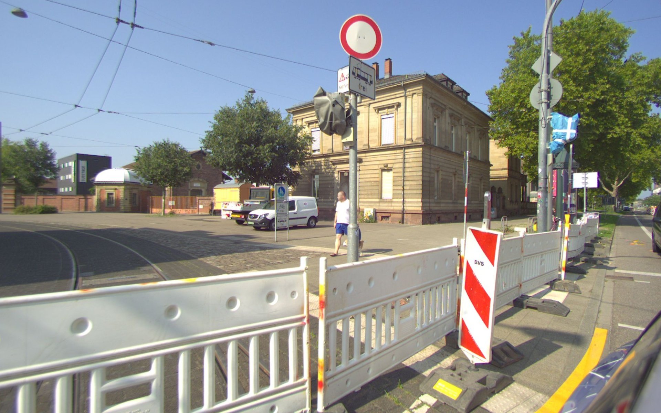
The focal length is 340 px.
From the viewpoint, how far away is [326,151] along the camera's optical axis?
28480mm

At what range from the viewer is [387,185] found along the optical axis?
25.3 metres

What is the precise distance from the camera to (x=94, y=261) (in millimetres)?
8087

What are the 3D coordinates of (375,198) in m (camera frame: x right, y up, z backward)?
(3.68, 0.32, -25.66)

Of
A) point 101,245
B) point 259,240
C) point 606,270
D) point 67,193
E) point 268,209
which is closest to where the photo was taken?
point 606,270

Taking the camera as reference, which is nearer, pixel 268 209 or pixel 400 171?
pixel 268 209

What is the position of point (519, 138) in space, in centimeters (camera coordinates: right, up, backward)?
(1638, 521, -2891)

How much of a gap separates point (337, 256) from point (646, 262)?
8.84 metres

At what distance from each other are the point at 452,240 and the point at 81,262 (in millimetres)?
11753

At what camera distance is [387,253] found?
957 centimetres

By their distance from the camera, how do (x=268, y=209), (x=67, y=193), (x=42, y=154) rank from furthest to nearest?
(x=67, y=193) → (x=42, y=154) → (x=268, y=209)

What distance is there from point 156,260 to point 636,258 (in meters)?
13.4

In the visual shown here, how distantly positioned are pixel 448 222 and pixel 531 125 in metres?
12.1

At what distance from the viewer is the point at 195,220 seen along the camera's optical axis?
2399 centimetres

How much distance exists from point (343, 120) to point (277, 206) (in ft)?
31.5

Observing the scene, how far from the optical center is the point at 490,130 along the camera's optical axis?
3481cm

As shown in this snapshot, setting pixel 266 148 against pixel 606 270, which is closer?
pixel 606 270

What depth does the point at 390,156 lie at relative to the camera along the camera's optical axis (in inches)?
974

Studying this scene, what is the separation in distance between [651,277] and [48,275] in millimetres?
12370

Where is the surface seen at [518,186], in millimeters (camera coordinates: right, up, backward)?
(24590, 1987, -43737)

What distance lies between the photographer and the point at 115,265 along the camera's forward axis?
750 cm

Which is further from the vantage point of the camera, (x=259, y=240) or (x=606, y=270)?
(x=259, y=240)

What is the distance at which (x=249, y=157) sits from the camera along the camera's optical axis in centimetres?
2283
